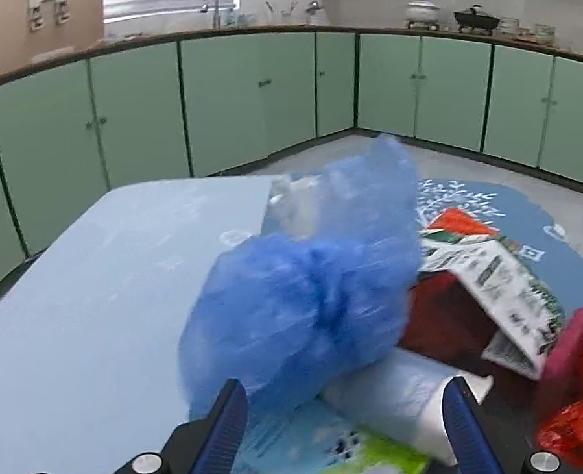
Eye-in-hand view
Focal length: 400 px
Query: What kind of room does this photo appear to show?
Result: A kitchen-like room with cabinets
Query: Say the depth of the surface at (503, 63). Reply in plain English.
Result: Its depth is about 1833 mm.
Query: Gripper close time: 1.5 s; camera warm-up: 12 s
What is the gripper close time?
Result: 1.5 s
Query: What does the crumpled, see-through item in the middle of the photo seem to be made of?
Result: It seems to be made of thin plastic.
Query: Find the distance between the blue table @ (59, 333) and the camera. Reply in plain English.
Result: It's 276 mm away.
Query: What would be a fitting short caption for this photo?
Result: Gripper facing a cluttered tabletop
